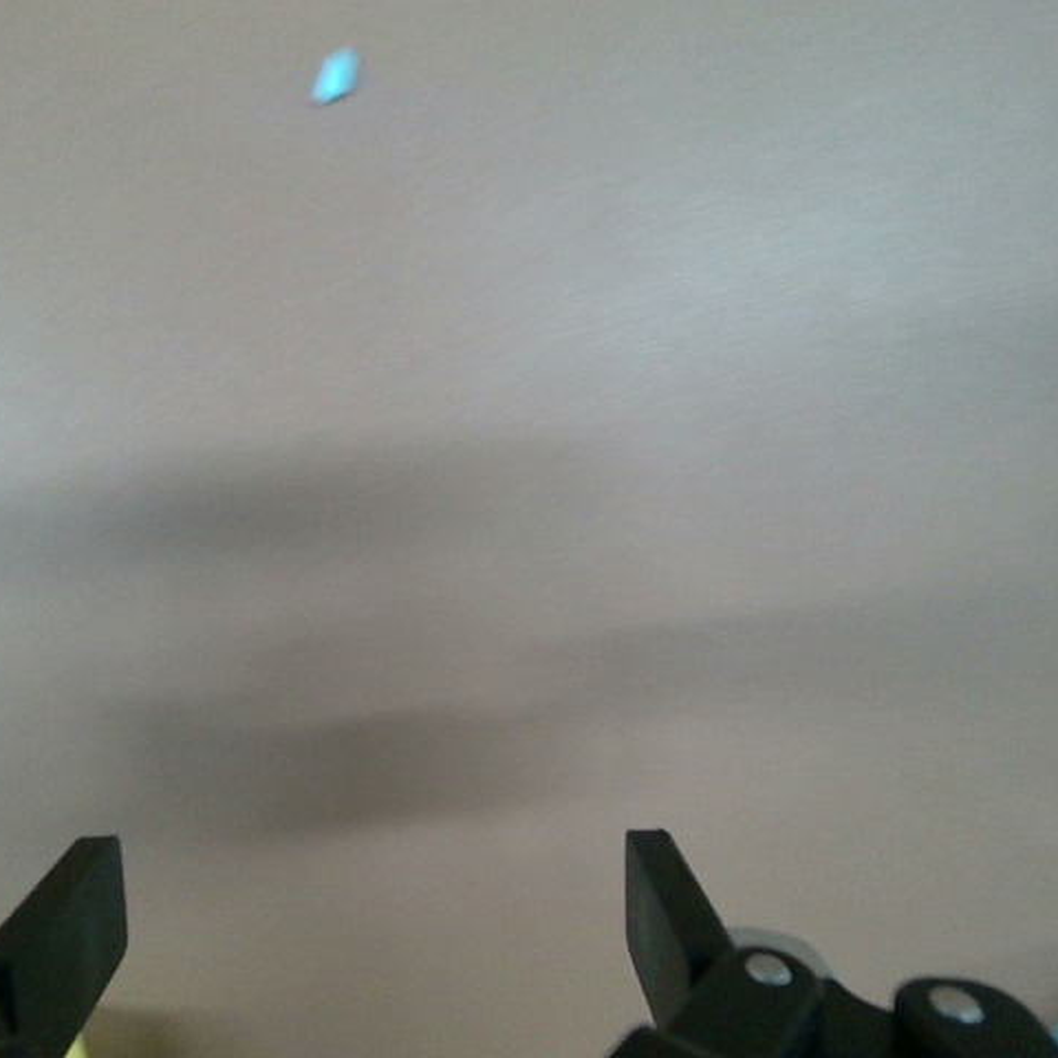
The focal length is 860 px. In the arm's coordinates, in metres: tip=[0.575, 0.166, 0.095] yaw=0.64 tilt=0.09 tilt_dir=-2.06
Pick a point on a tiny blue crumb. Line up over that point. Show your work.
Tiny blue crumb: at (338, 78)
Spot straight below the gripper: (421, 676)
Gap right in the image ≈ -0.020 m
Gap up in the image ≈ 0.172 m
Image right, in the arm's axes = (cos(yaw), sin(yaw)) = (cos(0.64), sin(0.64)) = (0.802, 0.597)
Image up, in the arm's axes = (-sin(yaw), cos(yaw)) = (-0.597, 0.802)
Move = gap right × image right + gap up × image up = -0.020 × (0.802, 0.597) + 0.172 × (-0.597, 0.802) = (-0.119, 0.126) m
Target = tip + move = (0.575, 0.166) + (-0.119, 0.126) = (0.456, 0.292) m
Length of the move = √((-0.119)² + 0.126²) = 0.173 m
Lined up before moving (within 0.02 m)? 0.173 ≥ 0.02, so no
